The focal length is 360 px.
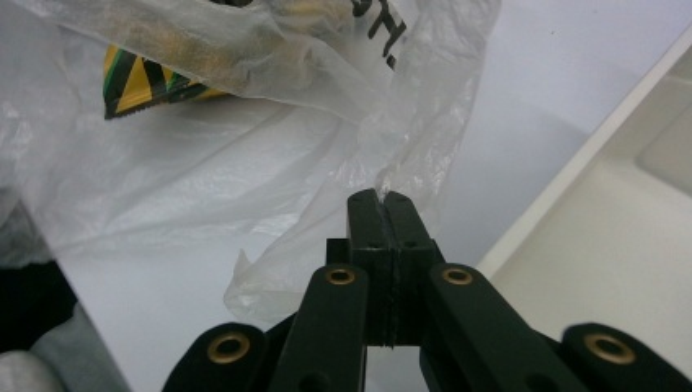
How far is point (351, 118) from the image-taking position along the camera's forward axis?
0.221 m

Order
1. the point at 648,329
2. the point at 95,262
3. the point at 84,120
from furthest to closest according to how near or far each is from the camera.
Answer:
the point at 84,120
the point at 95,262
the point at 648,329

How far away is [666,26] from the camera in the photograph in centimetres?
25.8

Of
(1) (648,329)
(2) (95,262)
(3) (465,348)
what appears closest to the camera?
(3) (465,348)

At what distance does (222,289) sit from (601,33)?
31.0 centimetres

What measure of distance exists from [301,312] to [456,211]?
5.73 inches

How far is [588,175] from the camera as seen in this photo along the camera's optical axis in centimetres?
19.6

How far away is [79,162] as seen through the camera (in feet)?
0.753

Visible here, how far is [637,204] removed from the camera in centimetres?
18.6

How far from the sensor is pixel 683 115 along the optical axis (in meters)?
0.171

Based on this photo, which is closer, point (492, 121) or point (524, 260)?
point (524, 260)

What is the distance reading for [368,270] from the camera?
0.079 metres

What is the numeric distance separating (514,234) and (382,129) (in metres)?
0.096

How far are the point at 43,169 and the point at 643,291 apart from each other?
13.65 inches

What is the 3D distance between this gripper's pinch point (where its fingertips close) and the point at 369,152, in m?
0.074

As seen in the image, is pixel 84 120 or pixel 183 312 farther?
pixel 84 120

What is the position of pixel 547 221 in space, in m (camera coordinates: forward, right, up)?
(0.184, 0.105, -0.013)

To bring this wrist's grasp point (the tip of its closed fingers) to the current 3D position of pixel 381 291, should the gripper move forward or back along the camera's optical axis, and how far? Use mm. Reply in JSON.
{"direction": "back", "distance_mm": 33}

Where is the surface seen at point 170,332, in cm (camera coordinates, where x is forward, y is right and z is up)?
(17.1, -8.5, -6.6)

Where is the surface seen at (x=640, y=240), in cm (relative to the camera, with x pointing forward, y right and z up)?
(17.6, 14.7, -2.3)

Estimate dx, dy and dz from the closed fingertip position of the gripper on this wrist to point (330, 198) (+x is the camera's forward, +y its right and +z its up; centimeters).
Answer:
(7.2, -1.7, 0.5)

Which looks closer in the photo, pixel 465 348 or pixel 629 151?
pixel 465 348

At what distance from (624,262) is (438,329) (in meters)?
0.153

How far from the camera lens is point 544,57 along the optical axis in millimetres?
247

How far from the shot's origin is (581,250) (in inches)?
6.88

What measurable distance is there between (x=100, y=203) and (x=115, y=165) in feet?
0.088

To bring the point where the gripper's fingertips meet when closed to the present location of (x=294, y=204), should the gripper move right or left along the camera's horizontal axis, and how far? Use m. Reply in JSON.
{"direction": "left", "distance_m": 0.037}
